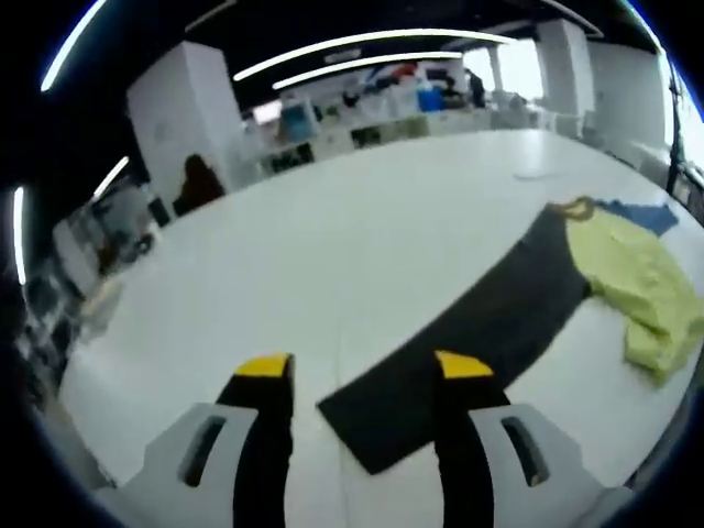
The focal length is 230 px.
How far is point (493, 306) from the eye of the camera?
0.219 meters

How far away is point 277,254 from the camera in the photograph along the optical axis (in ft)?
1.335

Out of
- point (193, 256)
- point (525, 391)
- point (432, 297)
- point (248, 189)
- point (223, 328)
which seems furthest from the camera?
point (248, 189)

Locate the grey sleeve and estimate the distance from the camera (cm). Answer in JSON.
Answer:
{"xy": [462, 330], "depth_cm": 20.9}

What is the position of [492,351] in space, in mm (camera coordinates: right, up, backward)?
(123, -88, -181)

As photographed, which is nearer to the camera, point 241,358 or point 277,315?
point 241,358

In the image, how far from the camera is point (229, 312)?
311mm

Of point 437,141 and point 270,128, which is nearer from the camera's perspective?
point 437,141

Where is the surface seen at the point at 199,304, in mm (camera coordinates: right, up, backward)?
(-292, -85, -346)

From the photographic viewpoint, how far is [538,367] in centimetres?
15.1

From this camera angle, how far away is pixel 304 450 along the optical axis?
14.7 centimetres

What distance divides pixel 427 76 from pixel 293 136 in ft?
12.218

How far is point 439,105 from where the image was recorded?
201.7cm

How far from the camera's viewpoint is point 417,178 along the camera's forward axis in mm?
542

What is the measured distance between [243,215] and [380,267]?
522mm

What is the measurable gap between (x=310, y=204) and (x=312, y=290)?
314 millimetres

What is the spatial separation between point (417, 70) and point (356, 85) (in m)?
1.563

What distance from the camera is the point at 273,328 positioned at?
271 mm
